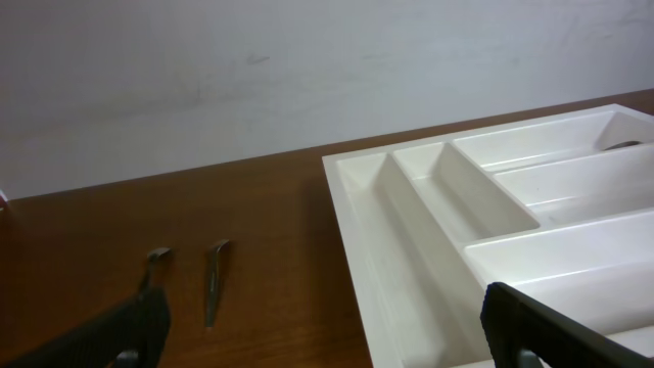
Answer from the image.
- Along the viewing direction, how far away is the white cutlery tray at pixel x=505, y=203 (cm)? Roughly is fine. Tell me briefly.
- About 33 cm.
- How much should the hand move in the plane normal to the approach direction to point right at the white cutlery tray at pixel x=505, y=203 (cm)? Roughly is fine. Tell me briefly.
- Move 18 cm right and 9 cm down.
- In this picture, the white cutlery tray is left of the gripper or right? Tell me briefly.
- Pretty sure it's right.
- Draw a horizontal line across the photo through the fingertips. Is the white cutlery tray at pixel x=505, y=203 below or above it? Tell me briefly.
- The white cutlery tray at pixel x=505, y=203 appears above the fingertips in the photo.
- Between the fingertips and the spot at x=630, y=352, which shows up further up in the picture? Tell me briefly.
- In the picture, the fingertips appear further up.
